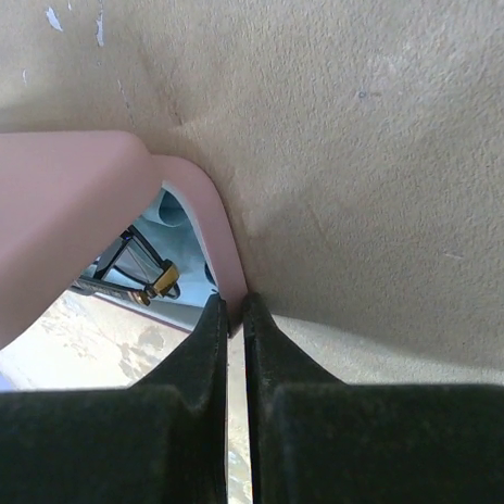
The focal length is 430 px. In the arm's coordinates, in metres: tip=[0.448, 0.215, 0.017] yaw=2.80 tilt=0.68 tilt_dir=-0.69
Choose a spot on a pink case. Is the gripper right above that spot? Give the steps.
Pink case: pixel (9, 232)
Where the gripper would land: (245, 290)
Gap right in the picture ≈ -0.024 m
Gap up in the picture ≈ 0.049 m
Picture right, in the arm's axes = (cos(yaw), sin(yaw)) = (cos(2.80), sin(2.80)) = (-0.942, 0.335)
Picture up, in the arm's axes = (-sin(yaw), cos(yaw)) = (-0.335, -0.942)
Move = gap right × picture right + gap up × picture up = -0.024 × (-0.942, 0.335) + 0.049 × (-0.335, -0.942) = (0.006, -0.054) m
New position = tip + move = (0.448, 0.215) + (0.006, -0.054) = (0.454, 0.161) m
Distance to move = √(0.006² + (-0.054)²) = 0.054 m
Lined up (within 0.02 m)? 0.054 ≥ 0.02, so no
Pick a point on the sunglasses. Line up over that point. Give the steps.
Sunglasses: pixel (134, 272)
Where the gripper would land: (245, 290)
Gap right in the picture ≈ -0.040 m
Gap up in the picture ≈ -0.001 m
Picture right, in the arm's axes = (cos(yaw), sin(yaw)) = (cos(2.80), sin(2.80)) = (-0.942, 0.335)
Picture up, in the arm's axes = (-sin(yaw), cos(yaw)) = (-0.335, -0.942)
Move = gap right × picture right + gap up × picture up = -0.040 × (-0.942, 0.335) + (-0.001) × (-0.335, -0.942) = (0.038, -0.012) m
New position = tip + move = (0.448, 0.215) + (0.038, -0.012) = (0.486, 0.203) m
Distance to move = √(0.038² + (-0.012)²) = 0.040 m
Lined up to begin with (within 0.02 m)? 0.040 ≥ 0.02, so no
